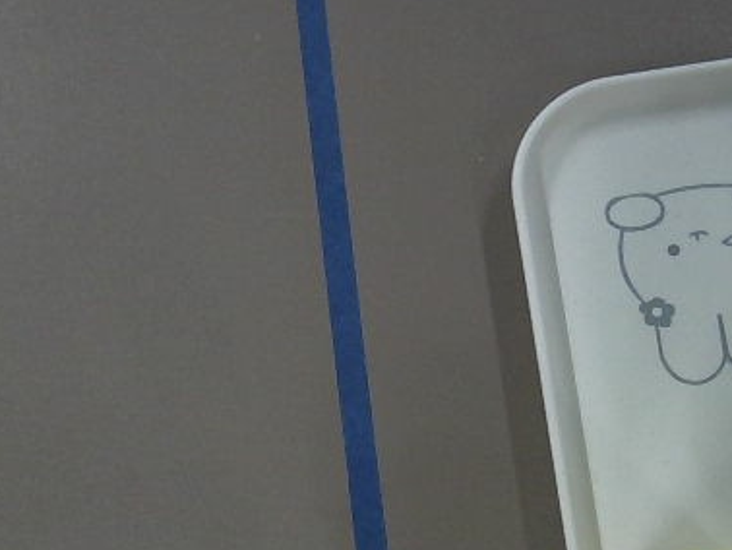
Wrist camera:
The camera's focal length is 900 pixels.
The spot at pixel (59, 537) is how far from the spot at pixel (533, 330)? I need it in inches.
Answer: 6.5
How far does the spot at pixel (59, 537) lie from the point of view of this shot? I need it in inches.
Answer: 11.4
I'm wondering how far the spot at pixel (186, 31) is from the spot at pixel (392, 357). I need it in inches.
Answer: 5.2
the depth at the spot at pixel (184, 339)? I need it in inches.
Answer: 11.7
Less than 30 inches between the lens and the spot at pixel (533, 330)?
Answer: Yes
